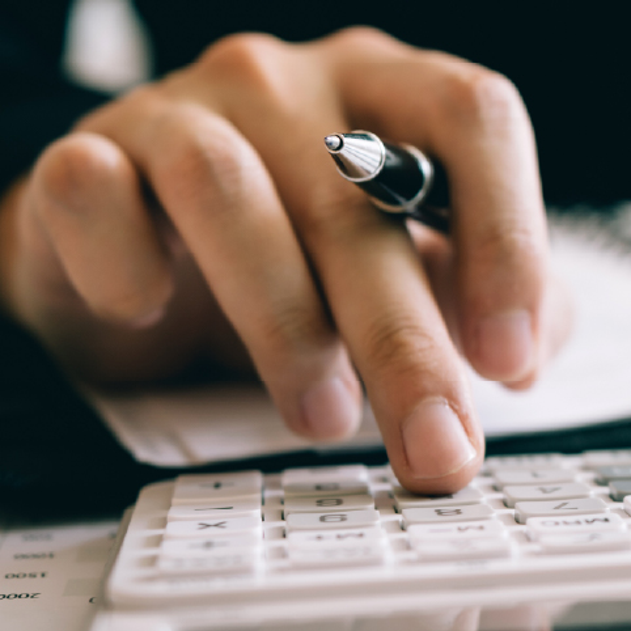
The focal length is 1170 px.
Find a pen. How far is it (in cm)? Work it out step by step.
Position in the image: (393, 176)
Endpoints: (329, 135), (448, 215)
Size in pixels = sqrt((448 - 329)^2 + (215 - 135)^2) = 143 px
Actual size: about 2.6 cm
Depth = focal length * actual size / size in pixels = 1170 * 2.6 / 143 = 21.3 cm
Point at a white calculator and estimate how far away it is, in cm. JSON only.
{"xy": [448, 533], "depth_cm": 17.2}
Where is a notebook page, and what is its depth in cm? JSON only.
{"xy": [579, 386], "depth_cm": 25.2}
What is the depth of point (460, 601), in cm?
16.0
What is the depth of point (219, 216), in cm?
21.4
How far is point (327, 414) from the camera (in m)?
0.21
